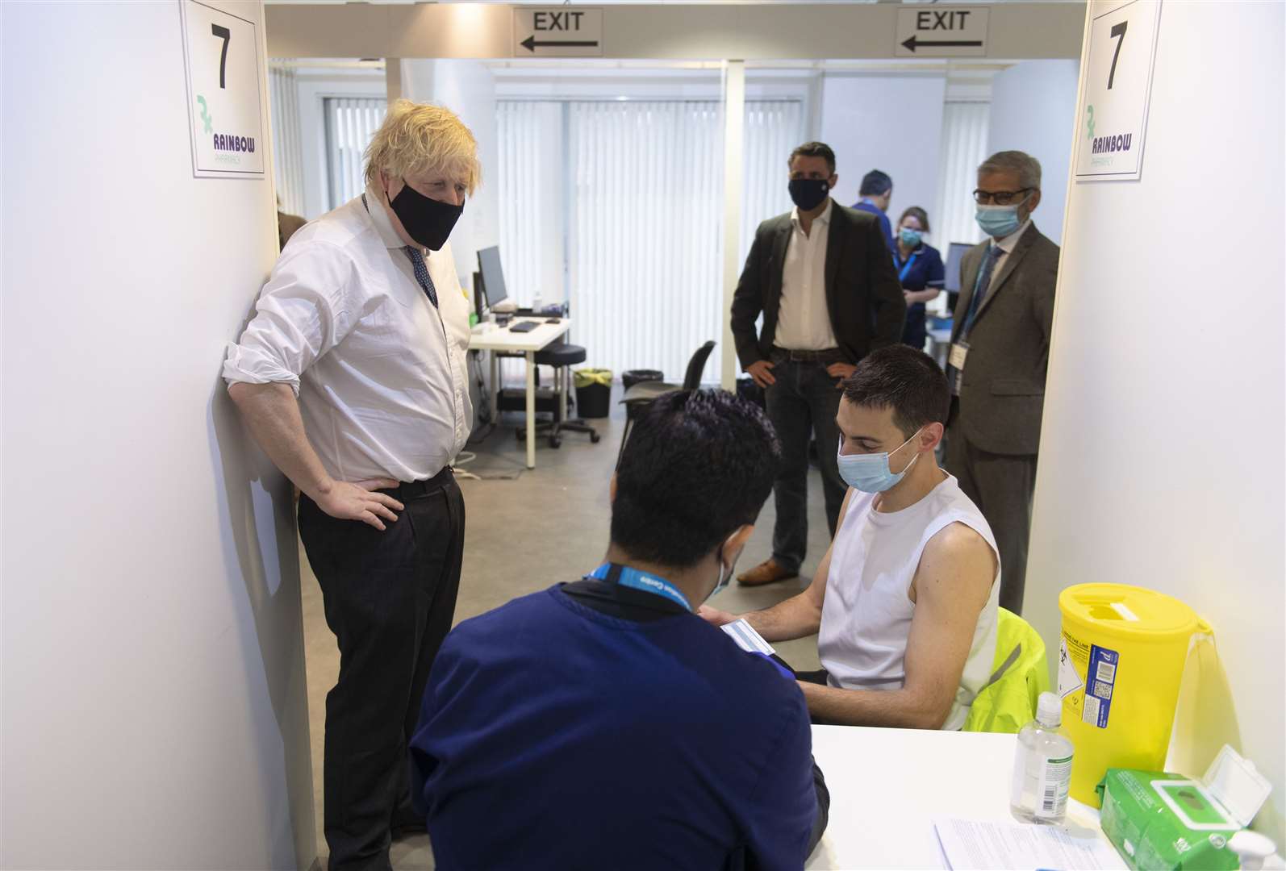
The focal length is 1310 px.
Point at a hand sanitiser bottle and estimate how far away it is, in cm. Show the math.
Position in the image: (1041, 766)
Edges: (1037, 821), (1048, 693)
Size in the image = sqrt((1048 - 1037)^2 + (821 - 693)^2) = 128 px
Actual size ≈ 19.9 cm
Distance from the camera = focal length * actual size / size in the image = 1310 * 19.9 / 128 = 203.7 cm
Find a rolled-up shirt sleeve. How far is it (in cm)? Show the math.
Position in the image: (298, 316)
Edges: (247, 381), (344, 252)
Size in the image = sqrt((344 - 247)^2 + (381 - 252)^2) = 161 px
Actual size ≈ 31.8 cm
Distance from the camera = focal length * actual size / size in the image = 1310 * 31.8 / 161 = 258.7 cm
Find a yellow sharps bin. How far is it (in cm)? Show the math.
Position in the image: (1121, 676)
Edges: (1097, 804), (1130, 586)
Size in the image = sqrt((1130 - 1097)^2 + (804 - 586)^2) = 220 px
Actual size ≈ 34.3 cm
Distance from the camera = focal length * actual size / size in the image = 1310 * 34.3 / 220 = 204.2 cm
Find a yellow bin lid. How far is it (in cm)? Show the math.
Position in the image: (1128, 612)
Edges: (1058, 600), (1208, 626)
Size in the image = sqrt((1208 - 1058)^2 + (626 - 600)^2) = 152 px
Actual size ≈ 24.0 cm
Distance from the camera = focal length * actual size / size in the image = 1310 * 24.0 / 152 = 206.8 cm
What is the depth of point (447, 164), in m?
2.726
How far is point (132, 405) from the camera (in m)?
2.216
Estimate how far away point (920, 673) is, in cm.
233.5
